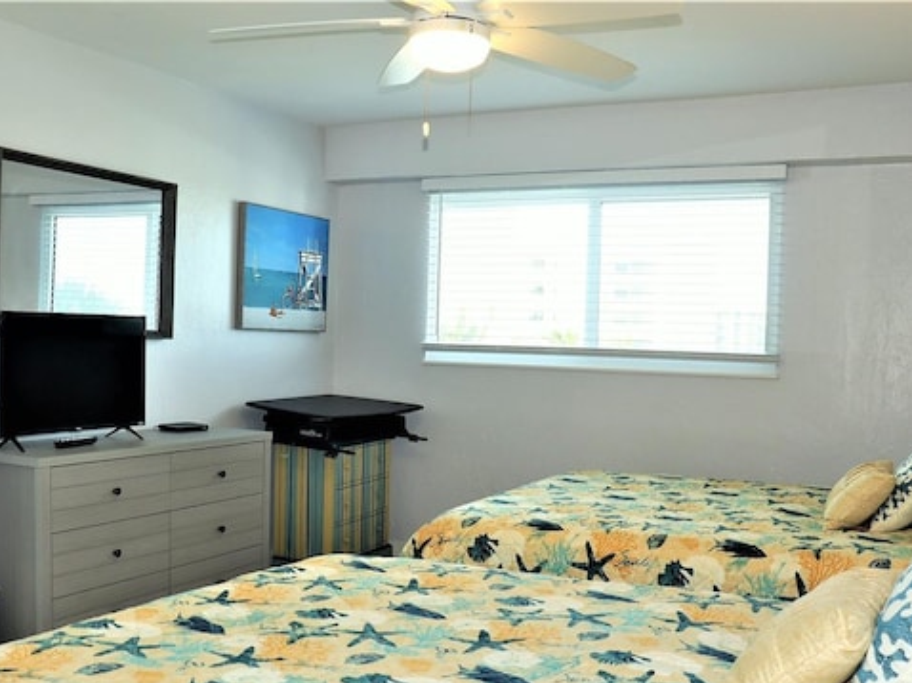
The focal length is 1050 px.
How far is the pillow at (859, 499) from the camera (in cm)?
345.9
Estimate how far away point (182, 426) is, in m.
4.688
